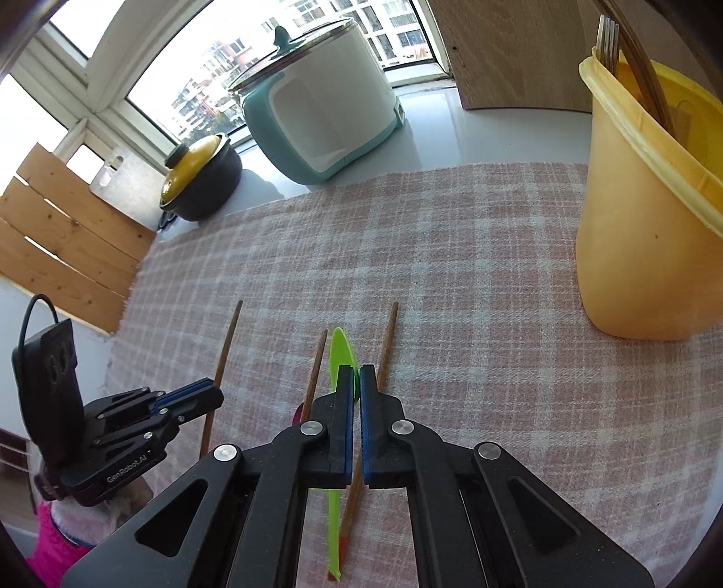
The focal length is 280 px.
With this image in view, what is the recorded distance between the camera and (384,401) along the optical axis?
0.316 feet

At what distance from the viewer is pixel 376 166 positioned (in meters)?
0.274

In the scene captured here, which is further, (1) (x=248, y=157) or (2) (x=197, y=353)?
(1) (x=248, y=157)

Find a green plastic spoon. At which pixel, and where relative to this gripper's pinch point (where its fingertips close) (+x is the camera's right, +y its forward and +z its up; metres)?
[339,351], offset (-0.009, -0.001, 0.013)

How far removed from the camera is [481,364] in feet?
0.522

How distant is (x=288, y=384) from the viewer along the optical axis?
213 millimetres

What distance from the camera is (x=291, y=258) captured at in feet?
0.877

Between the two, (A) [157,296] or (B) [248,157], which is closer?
(A) [157,296]

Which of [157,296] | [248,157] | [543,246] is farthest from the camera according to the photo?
[248,157]

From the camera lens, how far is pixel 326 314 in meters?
0.224

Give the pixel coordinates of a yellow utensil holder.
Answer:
[651,217]

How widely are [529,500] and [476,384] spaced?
0.114 m

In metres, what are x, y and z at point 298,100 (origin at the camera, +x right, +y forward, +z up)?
(-0.054, 0.204, 0.185)

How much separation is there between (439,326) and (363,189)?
160mm

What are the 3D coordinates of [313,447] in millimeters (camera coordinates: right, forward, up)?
(-13, 73, -43)

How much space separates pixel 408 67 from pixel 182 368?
1.774 feet

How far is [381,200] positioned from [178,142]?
2.078 feet

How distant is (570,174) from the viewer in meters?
0.173

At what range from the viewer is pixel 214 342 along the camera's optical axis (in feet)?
0.893
